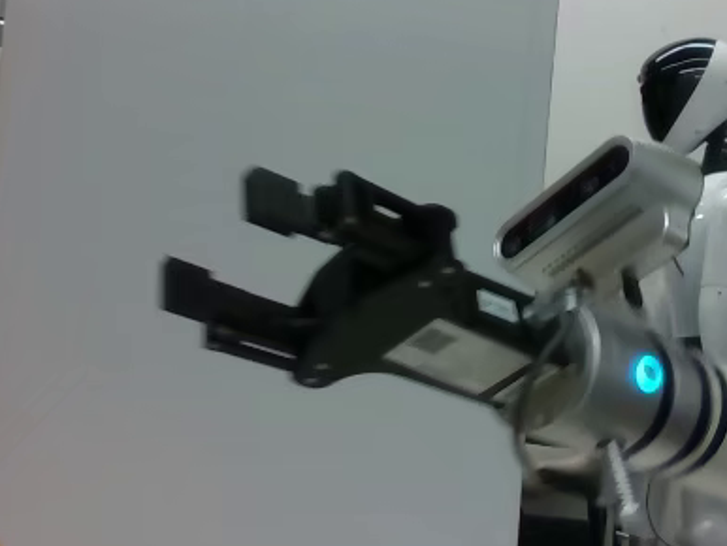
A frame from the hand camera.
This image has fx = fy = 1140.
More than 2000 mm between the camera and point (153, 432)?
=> no
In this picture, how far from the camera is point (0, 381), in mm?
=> Around 821 mm.
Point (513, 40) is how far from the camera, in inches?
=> Point (513, 40) sits about 30.2 in away.
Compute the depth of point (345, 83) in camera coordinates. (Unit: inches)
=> Its depth is about 30.9 in.
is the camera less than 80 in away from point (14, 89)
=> yes
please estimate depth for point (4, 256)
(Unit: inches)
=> It's 32.3 in away.
